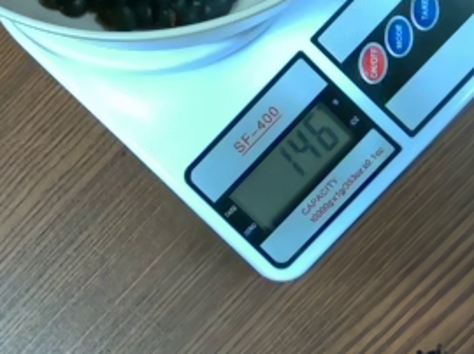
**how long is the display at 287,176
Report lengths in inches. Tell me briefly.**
Based on the photo, the length of the display at 287,176 is estimated at 2.0 in.

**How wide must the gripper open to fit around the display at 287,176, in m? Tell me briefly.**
The real width of the display at 287,176 is roughly 0.022 m.

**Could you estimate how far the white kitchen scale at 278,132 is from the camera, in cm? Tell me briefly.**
The estimated depth of the white kitchen scale at 278,132 from the camera is 22.3 cm.

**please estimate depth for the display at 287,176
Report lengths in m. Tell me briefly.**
The z-distance from the camera to the display at 287,176 is 0.223 m.

